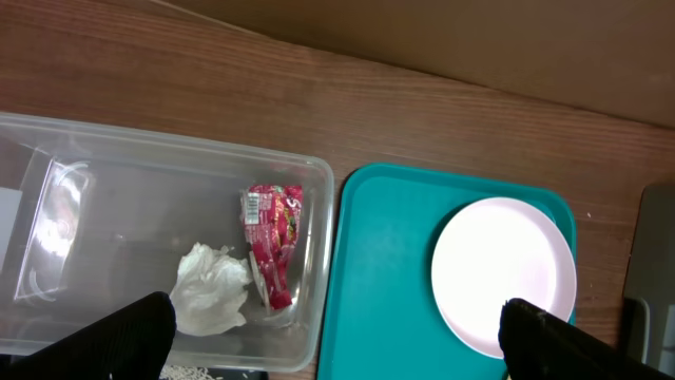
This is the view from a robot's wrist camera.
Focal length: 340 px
Are my finger tips less than 700 mm off from the red snack wrapper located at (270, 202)? Yes or no?
Answer: Yes.
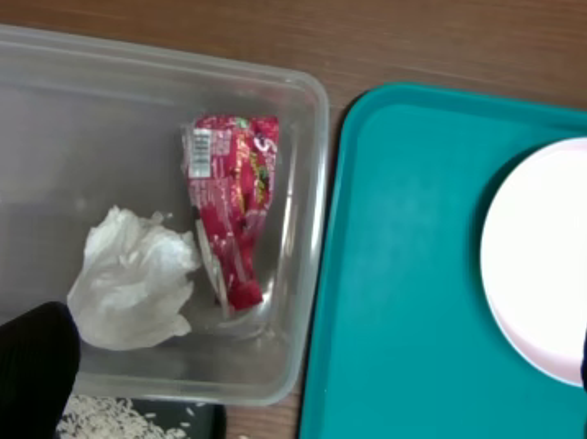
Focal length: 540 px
Are my finger tips less than 100 mm off from the red snack wrapper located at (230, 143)? Yes or no?
Answer: No.
